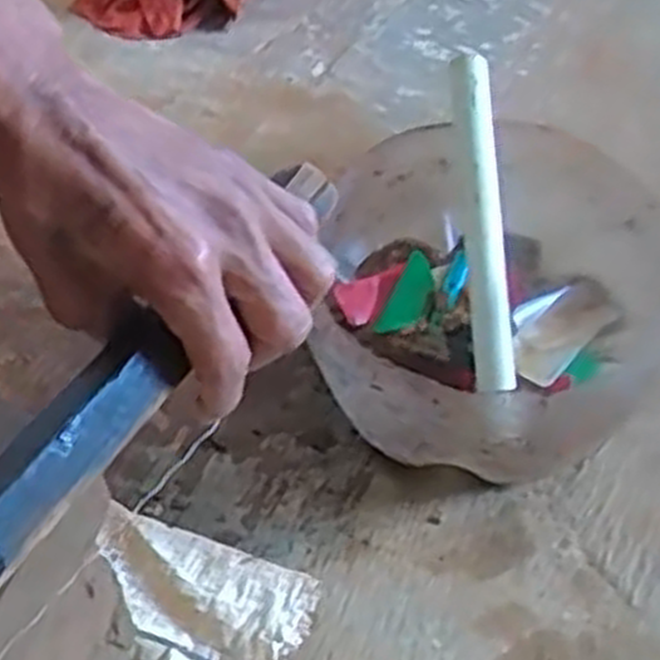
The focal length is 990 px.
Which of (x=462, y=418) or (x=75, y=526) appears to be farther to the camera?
(x=462, y=418)

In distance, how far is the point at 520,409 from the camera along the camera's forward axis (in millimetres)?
564

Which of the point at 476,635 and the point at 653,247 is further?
the point at 653,247

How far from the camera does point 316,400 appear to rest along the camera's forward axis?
721 millimetres

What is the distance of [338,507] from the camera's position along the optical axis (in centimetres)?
66.5

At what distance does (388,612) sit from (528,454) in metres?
0.134

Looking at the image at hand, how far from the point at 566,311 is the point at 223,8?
1.684 feet

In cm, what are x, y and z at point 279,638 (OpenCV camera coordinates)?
(-3.0, 18.4, 58.9)

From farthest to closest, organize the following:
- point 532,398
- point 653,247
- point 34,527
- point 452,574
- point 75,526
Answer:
point 653,247, point 452,574, point 532,398, point 75,526, point 34,527

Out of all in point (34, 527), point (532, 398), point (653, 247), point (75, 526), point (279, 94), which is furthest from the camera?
point (279, 94)

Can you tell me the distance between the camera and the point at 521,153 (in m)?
0.747

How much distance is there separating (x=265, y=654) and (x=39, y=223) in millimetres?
334

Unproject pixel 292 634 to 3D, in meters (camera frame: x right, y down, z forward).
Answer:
(-0.022, 0.183, 0.591)

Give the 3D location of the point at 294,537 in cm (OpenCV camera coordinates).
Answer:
(-2.4, 13.8, 65.4)

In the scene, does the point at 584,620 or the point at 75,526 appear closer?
the point at 75,526

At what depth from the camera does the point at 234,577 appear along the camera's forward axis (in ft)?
2.040

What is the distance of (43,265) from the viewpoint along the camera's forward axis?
366mm

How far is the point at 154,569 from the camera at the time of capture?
24.70 inches

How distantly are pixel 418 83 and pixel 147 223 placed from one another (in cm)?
64.9

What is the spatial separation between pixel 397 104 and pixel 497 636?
1.680 feet

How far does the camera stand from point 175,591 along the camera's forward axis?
61.7cm

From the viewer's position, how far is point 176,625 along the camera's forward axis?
0.605 metres

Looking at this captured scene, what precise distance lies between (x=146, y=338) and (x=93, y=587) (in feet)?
0.637
